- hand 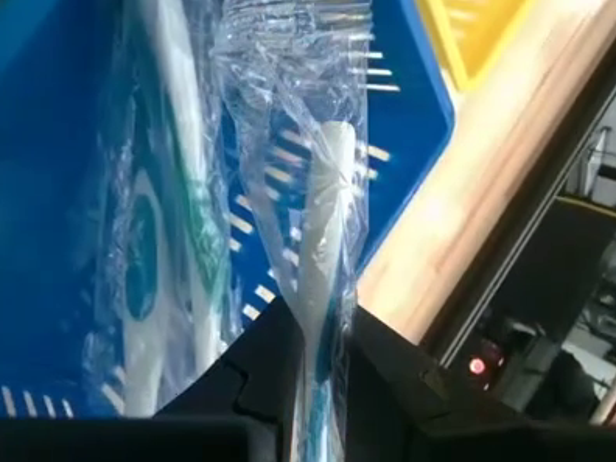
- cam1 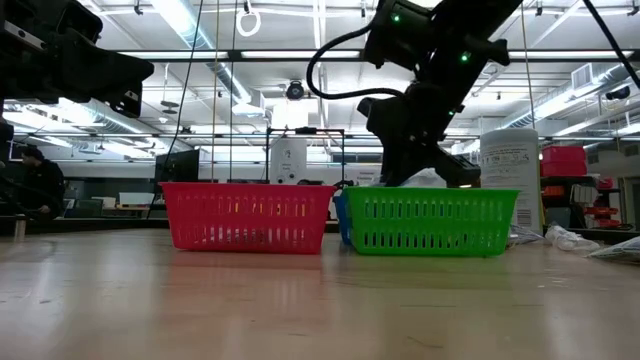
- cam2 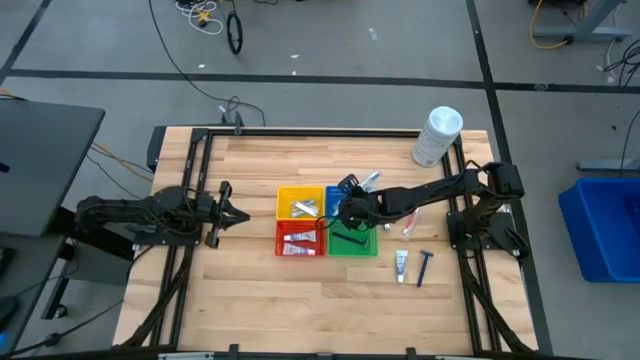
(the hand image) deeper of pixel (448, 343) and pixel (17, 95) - Pixel (448, 343).
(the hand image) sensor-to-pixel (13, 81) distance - 11 cm.
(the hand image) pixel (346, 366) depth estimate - 9 cm.
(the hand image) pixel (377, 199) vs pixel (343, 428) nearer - Pixel (343, 428).
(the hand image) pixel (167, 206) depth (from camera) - 11 cm.
